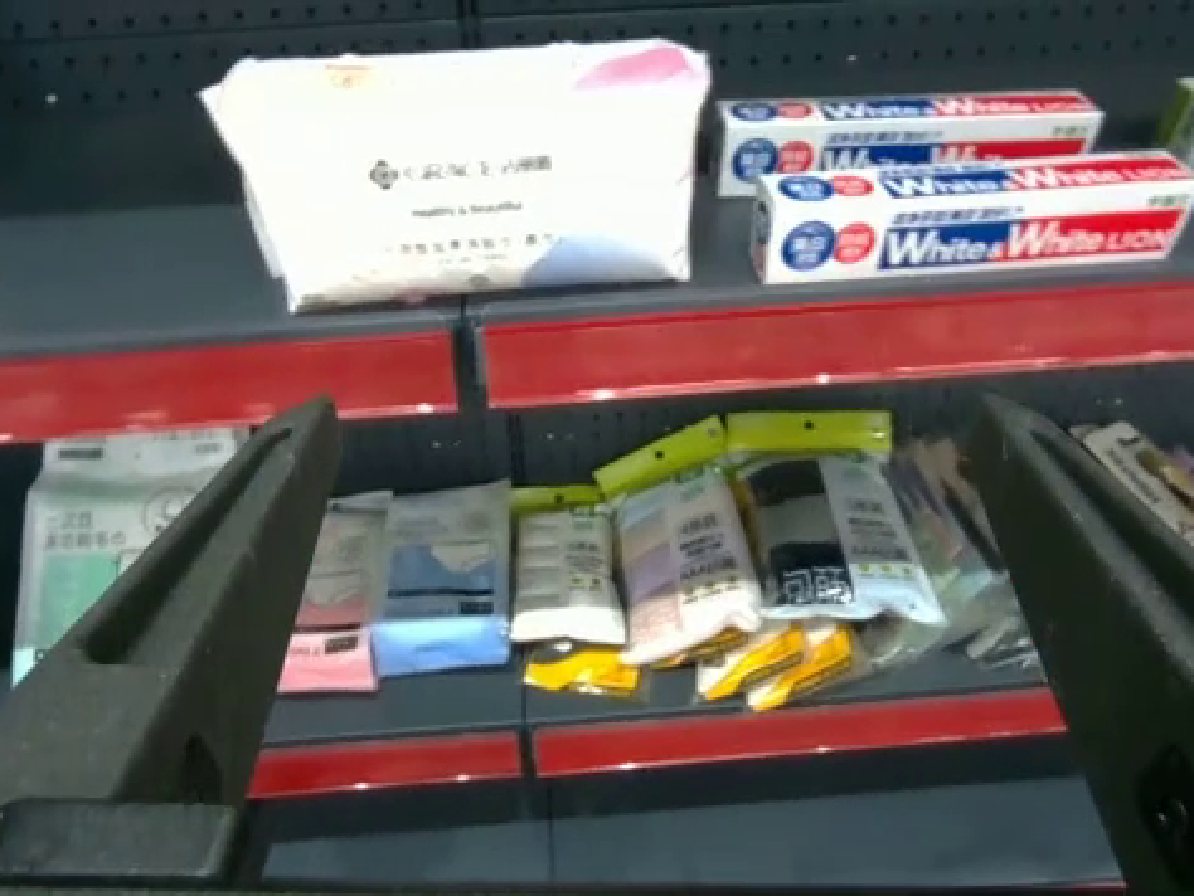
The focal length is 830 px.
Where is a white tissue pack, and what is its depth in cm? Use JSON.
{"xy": [462, 172], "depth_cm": 36.5}
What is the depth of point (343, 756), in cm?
71.5
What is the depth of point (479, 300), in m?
0.417
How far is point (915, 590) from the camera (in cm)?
68.0
